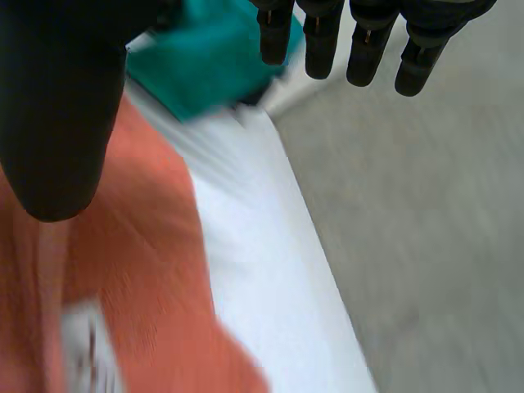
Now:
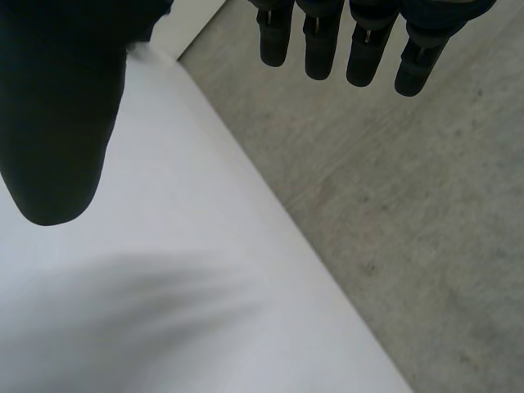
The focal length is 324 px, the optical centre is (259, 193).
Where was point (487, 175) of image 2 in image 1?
out of view
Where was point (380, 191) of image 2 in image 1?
[481, 349]
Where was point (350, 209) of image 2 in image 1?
[434, 355]
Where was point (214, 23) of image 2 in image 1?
[318, 90]
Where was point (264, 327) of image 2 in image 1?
out of view
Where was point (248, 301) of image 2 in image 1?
out of view
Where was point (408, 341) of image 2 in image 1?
out of view
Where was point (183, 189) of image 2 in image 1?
[267, 321]
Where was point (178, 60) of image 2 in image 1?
[270, 117]
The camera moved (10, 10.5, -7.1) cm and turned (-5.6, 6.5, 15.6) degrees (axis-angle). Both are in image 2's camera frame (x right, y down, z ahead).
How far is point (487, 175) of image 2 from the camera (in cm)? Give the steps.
Match in image 1: out of view, so can't triangulate
Estimated depth ≈ 55.1 cm
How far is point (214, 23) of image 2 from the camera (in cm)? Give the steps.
Match in image 1: (318, 90)
Lens distortion: small
Corrected for the turn = (318, 90) rotated by (5.6, -6.5, -15.6) degrees = (248, 48)
Disparity in x = 248 − 214 = 34 px
Pixels from centre = 248 − 259 = -11 px
Depth = (focal length × move right − pixels from centre × move ahead) / disparity = (324 × 10 − (-11) × (-7.1)) / 34 = (3240 − 78.1) / 34 = 3161.9 / 34 = 93.0 cm
